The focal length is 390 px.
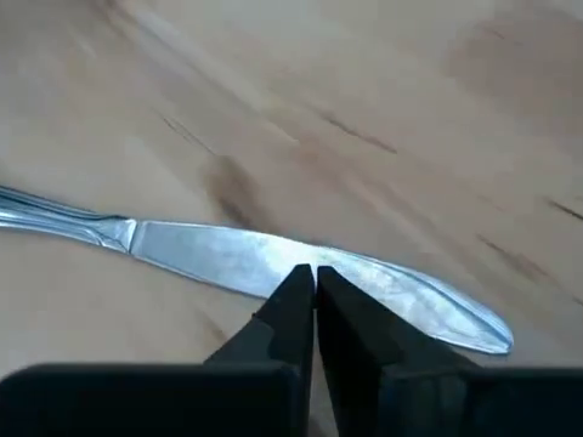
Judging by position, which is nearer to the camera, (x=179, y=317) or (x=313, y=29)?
(x=179, y=317)

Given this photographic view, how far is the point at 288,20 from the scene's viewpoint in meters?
0.147

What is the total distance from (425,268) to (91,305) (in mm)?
93

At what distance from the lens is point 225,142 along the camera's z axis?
129mm

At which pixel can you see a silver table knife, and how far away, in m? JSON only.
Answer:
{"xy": [196, 248], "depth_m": 0.113}

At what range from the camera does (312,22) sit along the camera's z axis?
145 millimetres

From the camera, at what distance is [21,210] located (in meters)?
0.123

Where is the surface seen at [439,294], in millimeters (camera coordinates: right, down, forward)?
(37, 19, 101)

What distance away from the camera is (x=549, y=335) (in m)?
0.095

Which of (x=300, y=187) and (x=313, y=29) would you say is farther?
(x=313, y=29)

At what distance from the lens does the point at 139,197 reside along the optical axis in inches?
4.78

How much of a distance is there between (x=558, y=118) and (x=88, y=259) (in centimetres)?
14.7

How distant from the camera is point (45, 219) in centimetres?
12.1

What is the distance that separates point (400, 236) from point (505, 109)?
0.054 m

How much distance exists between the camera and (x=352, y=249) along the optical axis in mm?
108

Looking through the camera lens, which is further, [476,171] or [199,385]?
[476,171]

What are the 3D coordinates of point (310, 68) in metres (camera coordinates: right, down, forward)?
(0.006, -0.052, 0.137)
